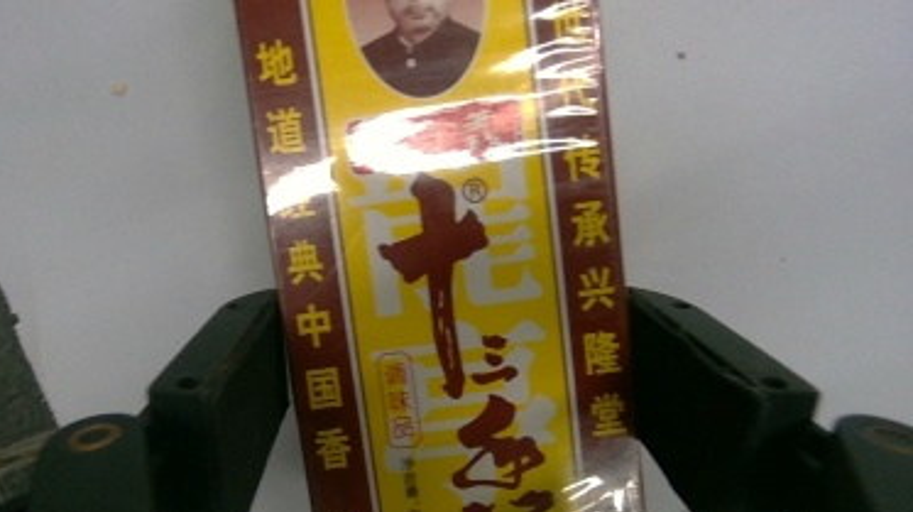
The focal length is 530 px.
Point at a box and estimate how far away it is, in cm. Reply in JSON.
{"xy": [427, 101], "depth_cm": 7.7}
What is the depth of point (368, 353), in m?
0.081
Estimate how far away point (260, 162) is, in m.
0.079
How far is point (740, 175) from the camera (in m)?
0.110
